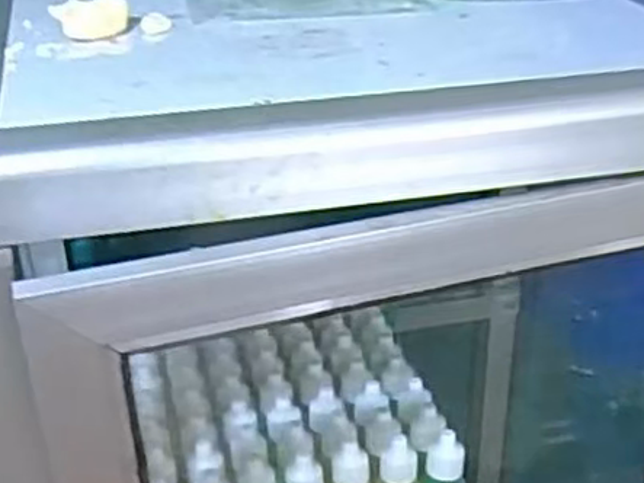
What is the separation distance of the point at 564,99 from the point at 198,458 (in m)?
0.235

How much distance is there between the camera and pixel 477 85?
0.367 m

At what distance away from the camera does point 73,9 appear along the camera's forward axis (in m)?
0.431

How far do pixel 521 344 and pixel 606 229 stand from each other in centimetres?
37.0

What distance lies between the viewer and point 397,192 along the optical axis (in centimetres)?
33.0

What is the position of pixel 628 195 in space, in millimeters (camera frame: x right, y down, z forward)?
(117, -17, 356)

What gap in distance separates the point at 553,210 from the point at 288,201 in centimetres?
10.1

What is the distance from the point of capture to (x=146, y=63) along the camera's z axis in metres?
0.396

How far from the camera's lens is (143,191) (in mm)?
314

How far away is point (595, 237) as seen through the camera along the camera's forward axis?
0.358m

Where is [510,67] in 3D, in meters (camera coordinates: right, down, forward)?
(0.076, -0.069, 0.385)

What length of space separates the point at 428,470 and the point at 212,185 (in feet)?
0.687

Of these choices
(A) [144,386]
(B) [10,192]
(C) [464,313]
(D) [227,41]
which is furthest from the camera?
(C) [464,313]

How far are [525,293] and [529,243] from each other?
35.4 centimetres

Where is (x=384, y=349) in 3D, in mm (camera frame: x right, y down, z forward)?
(35, 61, 522)

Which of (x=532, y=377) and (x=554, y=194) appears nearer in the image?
(x=554, y=194)

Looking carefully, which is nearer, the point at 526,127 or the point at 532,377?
the point at 526,127

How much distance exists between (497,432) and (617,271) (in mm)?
171

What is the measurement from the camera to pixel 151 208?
31.6cm

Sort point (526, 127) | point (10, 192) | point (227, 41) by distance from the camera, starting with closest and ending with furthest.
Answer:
point (10, 192)
point (526, 127)
point (227, 41)

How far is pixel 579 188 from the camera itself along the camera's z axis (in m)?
0.349

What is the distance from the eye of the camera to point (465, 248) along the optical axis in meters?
0.341
